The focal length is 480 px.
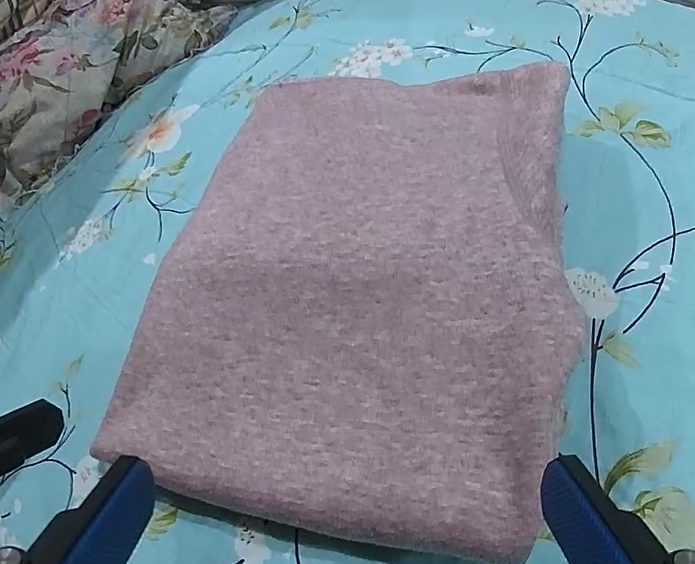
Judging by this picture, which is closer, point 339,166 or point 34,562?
point 34,562

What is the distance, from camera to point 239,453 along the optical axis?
0.599ft

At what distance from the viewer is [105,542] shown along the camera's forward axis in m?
0.078

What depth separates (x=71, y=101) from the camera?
0.539 meters

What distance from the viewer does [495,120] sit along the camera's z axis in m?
0.267

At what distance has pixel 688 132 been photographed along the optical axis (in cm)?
27.9

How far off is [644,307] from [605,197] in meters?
0.084

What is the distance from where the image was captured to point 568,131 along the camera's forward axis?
0.312 meters

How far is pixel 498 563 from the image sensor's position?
0.477ft

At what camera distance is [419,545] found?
0.158 m

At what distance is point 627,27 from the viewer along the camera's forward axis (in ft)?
1.198

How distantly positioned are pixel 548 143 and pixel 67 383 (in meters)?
0.319

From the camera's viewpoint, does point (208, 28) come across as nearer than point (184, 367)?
No

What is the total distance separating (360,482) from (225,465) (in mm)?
55

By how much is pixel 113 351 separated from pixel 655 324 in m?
0.313

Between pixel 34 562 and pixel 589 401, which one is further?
pixel 589 401

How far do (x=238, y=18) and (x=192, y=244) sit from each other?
20.85 inches

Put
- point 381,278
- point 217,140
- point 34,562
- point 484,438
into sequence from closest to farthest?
point 34,562 → point 484,438 → point 381,278 → point 217,140

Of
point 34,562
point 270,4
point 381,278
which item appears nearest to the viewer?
point 34,562

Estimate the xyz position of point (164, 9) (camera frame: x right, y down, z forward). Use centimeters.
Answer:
(-25.9, -39.7, 58.2)

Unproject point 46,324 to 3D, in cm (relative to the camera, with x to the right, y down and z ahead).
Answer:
(-24.0, 2.9, 33.2)

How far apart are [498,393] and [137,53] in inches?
25.51

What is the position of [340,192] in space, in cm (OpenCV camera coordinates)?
(-0.4, -4.6, 24.7)
